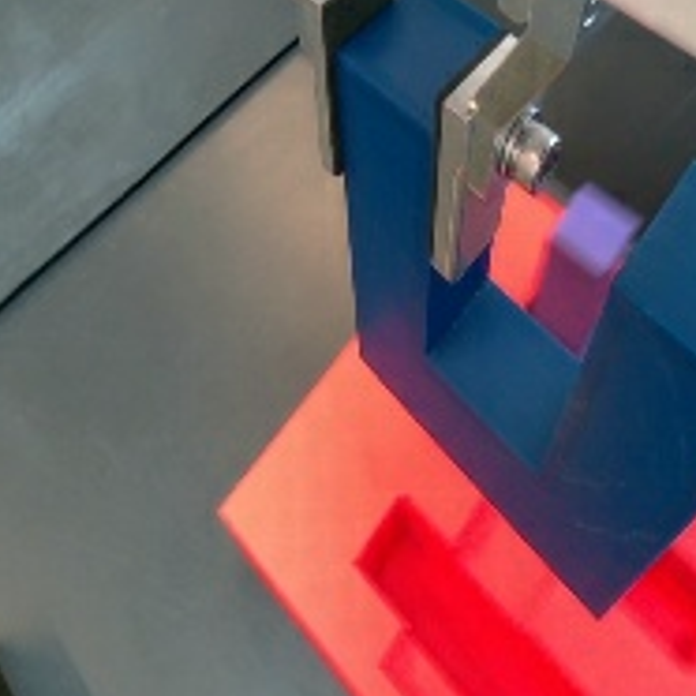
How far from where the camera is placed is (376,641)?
26.0 centimetres

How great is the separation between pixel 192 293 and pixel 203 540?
132 millimetres

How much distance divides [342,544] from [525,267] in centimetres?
15.8

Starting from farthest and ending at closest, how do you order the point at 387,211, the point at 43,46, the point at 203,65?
the point at 203,65
the point at 43,46
the point at 387,211

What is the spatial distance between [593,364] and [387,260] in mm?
60

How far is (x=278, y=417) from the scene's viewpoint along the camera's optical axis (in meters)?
0.37

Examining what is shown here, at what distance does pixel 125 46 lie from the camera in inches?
17.33

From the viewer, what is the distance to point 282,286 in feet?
1.33

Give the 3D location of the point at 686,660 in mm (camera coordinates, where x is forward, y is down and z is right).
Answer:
(262, 107, 154)

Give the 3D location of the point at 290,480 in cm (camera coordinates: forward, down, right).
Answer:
(29.3, 4.9, -2.8)

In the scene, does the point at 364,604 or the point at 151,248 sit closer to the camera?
the point at 364,604

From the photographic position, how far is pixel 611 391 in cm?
11.5

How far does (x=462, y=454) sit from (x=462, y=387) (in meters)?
0.03

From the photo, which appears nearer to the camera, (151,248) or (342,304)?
(342,304)

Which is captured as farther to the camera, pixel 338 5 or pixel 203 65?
pixel 203 65

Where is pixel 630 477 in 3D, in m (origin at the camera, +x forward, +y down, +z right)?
(0.126, 0.021, 0.062)

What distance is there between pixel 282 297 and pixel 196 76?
169 millimetres

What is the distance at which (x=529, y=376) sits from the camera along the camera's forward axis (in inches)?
6.64

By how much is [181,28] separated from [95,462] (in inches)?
10.27

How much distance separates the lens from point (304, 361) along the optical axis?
38.1cm

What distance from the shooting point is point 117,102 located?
43.8cm

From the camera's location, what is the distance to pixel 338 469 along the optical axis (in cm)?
29.3

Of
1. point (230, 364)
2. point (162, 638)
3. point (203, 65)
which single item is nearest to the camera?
point (162, 638)
